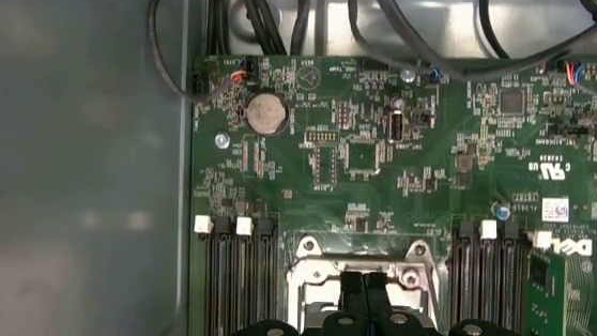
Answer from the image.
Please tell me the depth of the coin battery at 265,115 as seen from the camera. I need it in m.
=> 0.212m
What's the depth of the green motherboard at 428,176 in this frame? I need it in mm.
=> 212mm
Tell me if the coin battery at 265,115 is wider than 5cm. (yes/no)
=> no
